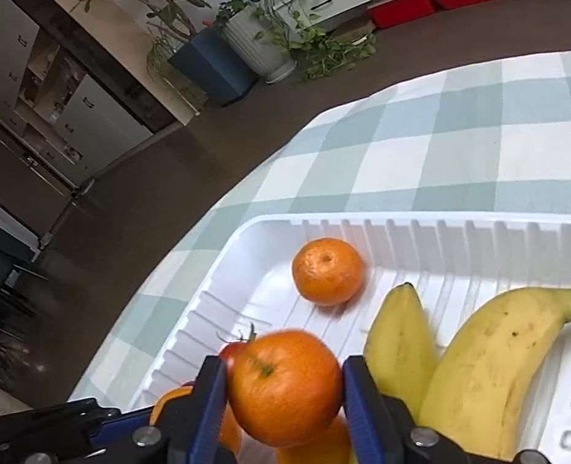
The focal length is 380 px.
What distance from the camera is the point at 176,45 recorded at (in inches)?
92.28

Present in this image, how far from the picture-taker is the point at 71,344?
1.797 m

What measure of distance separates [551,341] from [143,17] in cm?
294.6

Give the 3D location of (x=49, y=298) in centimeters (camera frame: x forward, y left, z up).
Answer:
(263.6, 195.4, -49.9)

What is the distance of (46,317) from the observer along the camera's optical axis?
2412 mm

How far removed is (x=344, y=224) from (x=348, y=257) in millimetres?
24

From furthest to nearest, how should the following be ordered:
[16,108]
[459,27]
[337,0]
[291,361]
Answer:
[16,108] → [337,0] → [459,27] → [291,361]

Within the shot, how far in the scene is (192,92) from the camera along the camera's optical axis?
2.757m

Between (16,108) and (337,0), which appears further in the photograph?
(16,108)

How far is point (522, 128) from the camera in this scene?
0.215m

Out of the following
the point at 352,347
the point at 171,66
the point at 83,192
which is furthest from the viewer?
the point at 83,192

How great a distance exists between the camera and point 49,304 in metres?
2.564

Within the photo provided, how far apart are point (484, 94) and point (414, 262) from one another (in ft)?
0.553

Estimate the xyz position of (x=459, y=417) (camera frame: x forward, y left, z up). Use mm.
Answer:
(91, -51, -53)

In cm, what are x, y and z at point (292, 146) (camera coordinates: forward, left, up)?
(39.8, -0.7, 9.2)

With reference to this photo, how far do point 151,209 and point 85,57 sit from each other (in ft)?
5.427

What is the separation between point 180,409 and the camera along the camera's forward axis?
87 millimetres

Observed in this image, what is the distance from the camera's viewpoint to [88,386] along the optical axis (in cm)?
34.1

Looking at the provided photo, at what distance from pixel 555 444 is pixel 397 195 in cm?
18.6

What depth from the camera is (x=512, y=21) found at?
1232mm

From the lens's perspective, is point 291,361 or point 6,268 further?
point 6,268

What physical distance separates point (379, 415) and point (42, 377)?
95.60 inches

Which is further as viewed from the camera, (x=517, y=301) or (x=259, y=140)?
(x=259, y=140)
